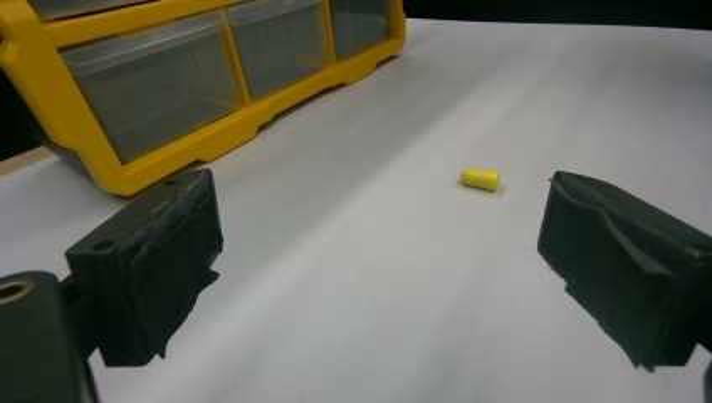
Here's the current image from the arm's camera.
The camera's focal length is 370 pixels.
1. What's the z-distance of the spot at pixel [366, 346] from the camera? Roughly is fine.
around 0.16m
2. Find the depth of the spot at pixel [68, 61]. Roughly is fine.
around 0.21m
3. Depth estimate for the organizer at [168, 101], please. Roughly is fine.
around 0.27m
4. Is the spot at pixel [93, 158] out past 0.5m from the camera?
no
5. Report the depth value at the spot at pixel [209, 370]. Roughly is fine.
around 0.16m
